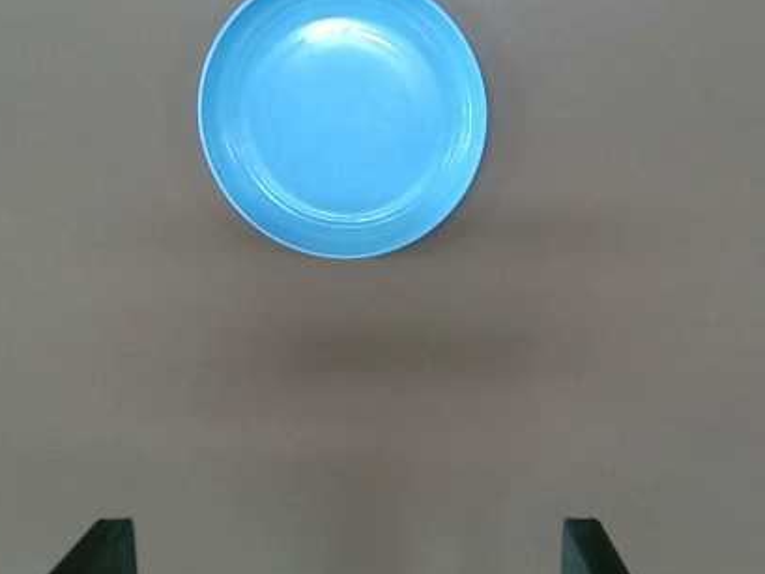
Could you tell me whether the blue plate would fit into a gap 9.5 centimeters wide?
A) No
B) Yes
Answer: A) No
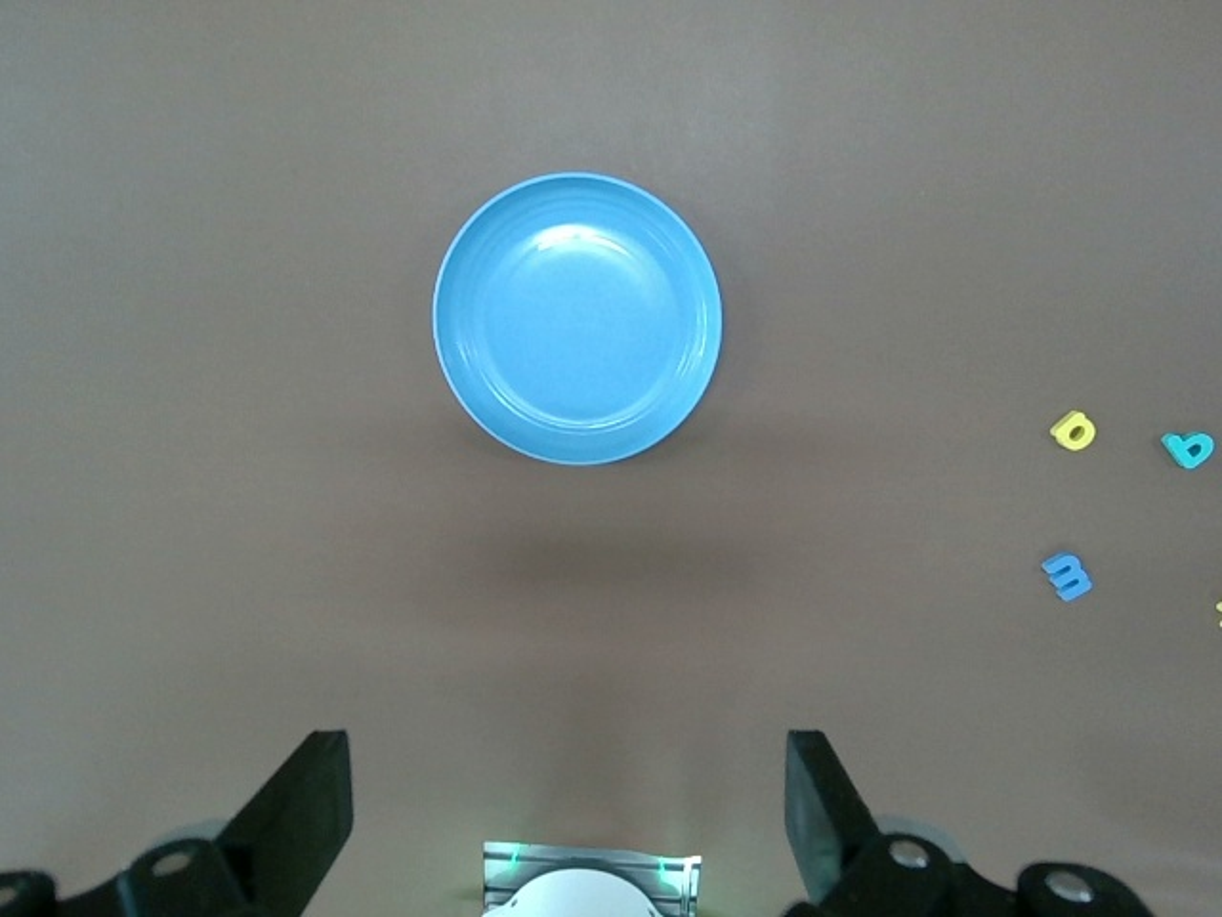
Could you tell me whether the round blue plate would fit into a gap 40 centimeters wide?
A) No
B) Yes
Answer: B) Yes
